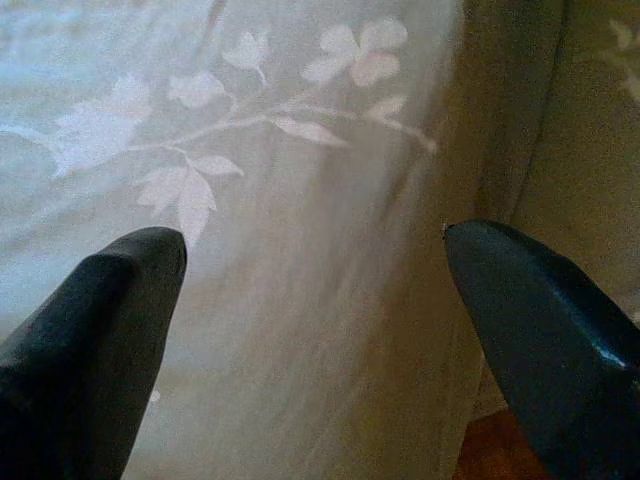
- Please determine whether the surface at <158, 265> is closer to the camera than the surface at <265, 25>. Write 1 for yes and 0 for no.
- 1
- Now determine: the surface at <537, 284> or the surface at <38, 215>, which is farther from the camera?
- The surface at <38, 215>.
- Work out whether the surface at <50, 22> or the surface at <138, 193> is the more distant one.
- The surface at <50, 22>.
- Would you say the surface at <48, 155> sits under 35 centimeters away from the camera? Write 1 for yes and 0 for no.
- 1
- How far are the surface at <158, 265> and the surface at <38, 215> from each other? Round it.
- 15 centimeters.
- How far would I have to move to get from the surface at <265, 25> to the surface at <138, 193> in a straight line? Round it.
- 10 centimeters.
